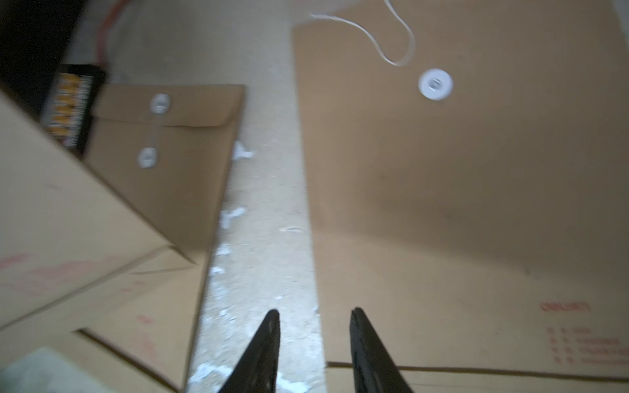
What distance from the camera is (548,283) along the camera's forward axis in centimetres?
15.0

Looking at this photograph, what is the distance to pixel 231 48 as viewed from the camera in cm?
25.5

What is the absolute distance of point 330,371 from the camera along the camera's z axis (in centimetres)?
18.7

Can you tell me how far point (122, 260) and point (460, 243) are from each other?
10.82 inches

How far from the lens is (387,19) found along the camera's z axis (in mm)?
204

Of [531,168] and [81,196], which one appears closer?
[81,196]

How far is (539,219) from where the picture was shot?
155mm

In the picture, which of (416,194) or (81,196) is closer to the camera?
(81,196)

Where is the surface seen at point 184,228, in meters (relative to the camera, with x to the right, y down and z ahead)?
(-0.143, 0.034, 0.245)

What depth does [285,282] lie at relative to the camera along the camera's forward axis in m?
0.207

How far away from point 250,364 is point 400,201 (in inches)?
6.13

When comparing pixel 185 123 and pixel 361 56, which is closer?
pixel 361 56

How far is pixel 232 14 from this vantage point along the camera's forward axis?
0.854 feet

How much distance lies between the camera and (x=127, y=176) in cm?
28.1

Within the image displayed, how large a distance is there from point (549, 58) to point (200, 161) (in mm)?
318

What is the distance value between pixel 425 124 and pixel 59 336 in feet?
1.597

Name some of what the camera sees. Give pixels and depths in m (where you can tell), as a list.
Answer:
- open file bag [476,204]: 0.167 m
- limp white string [375,43]
- round button [435,84]: 0.185 m

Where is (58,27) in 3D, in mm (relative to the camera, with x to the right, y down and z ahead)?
(-386, -238, 333)
